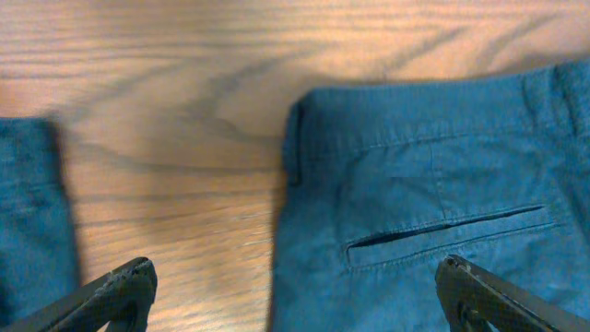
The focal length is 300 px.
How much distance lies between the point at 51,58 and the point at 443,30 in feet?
0.884

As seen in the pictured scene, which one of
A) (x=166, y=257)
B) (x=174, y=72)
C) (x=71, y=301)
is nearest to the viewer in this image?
(x=71, y=301)

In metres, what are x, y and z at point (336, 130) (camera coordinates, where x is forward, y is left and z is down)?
(0.198, -0.025, -0.024)

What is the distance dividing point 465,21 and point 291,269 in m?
0.225

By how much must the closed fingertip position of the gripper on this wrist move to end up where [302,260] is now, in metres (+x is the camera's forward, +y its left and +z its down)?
(0.085, -0.004, 0.023)

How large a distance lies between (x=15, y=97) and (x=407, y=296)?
0.265 metres

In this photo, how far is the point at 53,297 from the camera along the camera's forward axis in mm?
150

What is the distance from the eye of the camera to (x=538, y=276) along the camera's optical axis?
197 mm

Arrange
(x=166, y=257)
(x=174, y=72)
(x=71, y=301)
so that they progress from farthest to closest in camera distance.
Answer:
(x=174, y=72), (x=166, y=257), (x=71, y=301)

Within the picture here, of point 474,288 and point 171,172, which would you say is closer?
point 474,288

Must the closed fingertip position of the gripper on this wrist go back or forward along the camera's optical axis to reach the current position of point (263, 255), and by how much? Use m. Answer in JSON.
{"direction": "forward", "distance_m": 0.082}

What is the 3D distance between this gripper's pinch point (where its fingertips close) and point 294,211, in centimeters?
9.0

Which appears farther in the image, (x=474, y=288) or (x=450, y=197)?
(x=450, y=197)

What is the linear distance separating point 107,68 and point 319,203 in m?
0.158

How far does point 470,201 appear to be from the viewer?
0.200 metres

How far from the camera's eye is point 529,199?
20.6 cm

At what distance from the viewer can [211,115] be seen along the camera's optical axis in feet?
0.623

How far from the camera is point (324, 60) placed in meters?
0.208

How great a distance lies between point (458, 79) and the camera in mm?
219

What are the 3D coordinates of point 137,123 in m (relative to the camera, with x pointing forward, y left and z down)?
(0.183, 0.098, -0.027)

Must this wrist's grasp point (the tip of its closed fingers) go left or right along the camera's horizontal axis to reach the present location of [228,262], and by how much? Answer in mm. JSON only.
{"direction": "left", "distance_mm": 39}

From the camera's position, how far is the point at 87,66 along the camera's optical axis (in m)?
0.185

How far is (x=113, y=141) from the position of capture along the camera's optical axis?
0.179 metres

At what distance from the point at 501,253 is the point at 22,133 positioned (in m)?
0.297

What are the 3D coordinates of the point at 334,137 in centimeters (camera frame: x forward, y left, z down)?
(19.7, -2.4, -1.9)

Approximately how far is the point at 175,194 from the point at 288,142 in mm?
75
